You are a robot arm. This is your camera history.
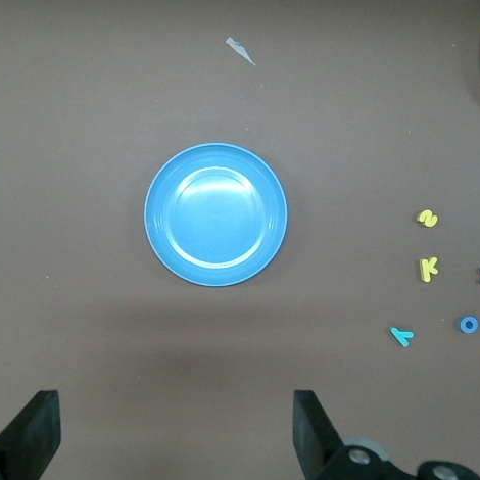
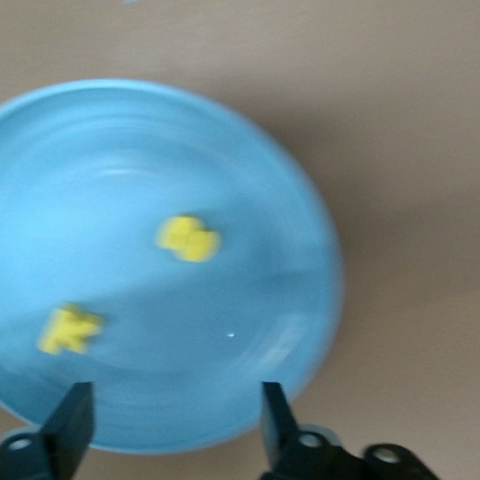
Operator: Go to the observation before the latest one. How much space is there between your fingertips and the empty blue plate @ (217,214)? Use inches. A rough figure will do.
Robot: 16 inches
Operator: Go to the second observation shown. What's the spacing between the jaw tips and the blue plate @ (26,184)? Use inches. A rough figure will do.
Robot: 5 inches
